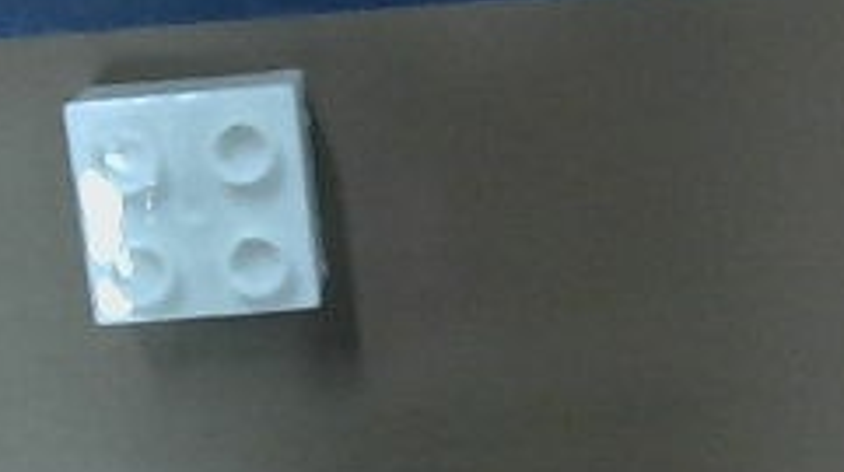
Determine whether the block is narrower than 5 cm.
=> yes
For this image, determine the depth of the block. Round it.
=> The block is at a depth of 24 cm.
